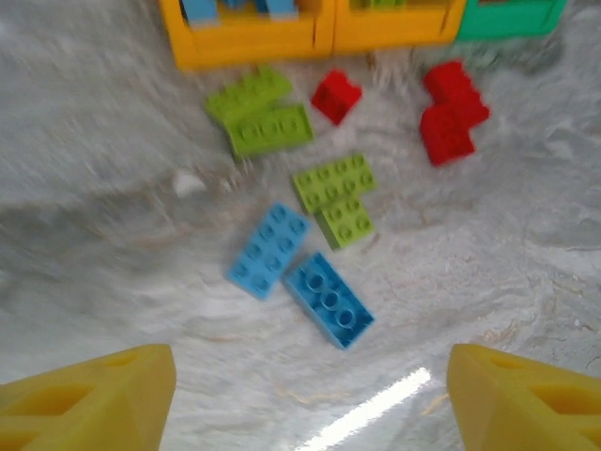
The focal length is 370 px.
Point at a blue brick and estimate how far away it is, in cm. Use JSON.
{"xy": [315, 286], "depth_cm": 26.0}
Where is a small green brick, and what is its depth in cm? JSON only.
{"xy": [345, 178], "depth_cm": 29.0}
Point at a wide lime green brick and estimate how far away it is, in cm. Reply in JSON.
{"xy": [259, 88], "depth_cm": 27.6}
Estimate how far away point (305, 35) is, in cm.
27.6
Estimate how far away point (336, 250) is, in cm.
28.5
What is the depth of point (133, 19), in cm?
28.6
